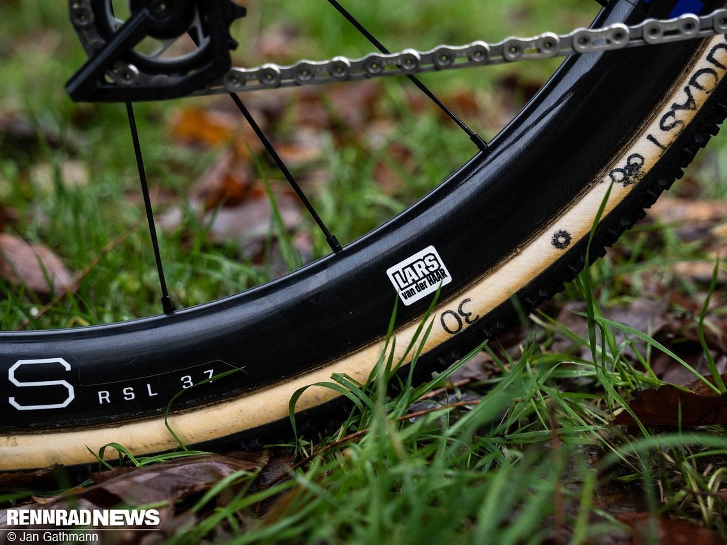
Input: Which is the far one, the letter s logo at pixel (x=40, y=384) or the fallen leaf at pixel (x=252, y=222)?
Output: the fallen leaf
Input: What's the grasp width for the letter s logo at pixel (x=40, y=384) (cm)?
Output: approximately 2.3 centimetres
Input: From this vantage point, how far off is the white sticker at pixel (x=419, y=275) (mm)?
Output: approximately 374 millimetres
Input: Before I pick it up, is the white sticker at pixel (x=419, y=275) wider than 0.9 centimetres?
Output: yes
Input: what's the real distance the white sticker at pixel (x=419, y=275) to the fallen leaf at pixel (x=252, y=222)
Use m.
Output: approximately 0.227 metres
